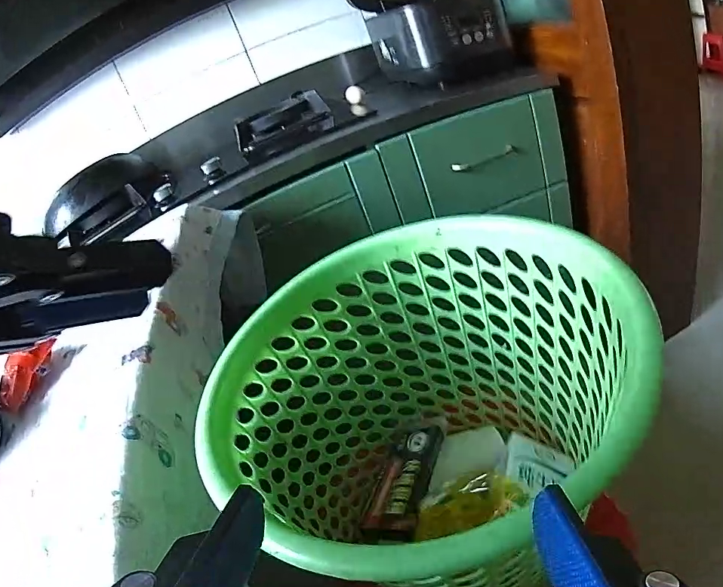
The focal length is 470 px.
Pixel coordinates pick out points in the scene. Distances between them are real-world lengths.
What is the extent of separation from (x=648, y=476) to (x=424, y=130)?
33.29 inches

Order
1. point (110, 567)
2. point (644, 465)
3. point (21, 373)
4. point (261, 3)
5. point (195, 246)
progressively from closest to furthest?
point (110, 567) → point (21, 373) → point (195, 246) → point (644, 465) → point (261, 3)

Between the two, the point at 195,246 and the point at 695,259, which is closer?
the point at 195,246

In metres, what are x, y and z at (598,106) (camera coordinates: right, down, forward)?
(0.452, -0.392, 0.785)

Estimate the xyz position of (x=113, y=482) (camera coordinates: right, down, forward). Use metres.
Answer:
(-0.142, 0.099, 0.219)

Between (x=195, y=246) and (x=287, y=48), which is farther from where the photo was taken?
(x=287, y=48)

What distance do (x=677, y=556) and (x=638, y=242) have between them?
67.5 centimetres

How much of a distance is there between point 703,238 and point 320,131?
1.433 metres

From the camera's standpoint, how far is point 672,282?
1.000 meters

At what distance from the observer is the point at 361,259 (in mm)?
367

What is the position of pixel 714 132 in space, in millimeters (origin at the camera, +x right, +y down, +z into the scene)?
(2126, -1125, 2157)

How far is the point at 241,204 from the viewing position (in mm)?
782

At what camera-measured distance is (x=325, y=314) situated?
366 mm

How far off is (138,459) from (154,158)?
3.635ft

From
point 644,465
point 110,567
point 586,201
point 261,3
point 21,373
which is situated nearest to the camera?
point 110,567

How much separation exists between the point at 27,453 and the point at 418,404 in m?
0.352

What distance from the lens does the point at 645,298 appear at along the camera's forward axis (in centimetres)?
21.5

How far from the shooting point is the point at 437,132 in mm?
809

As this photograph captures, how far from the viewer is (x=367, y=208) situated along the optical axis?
840 mm

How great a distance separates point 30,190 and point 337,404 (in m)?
1.232

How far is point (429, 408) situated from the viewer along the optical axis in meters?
0.430

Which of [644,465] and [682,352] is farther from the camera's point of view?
[682,352]

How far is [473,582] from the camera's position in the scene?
0.208m
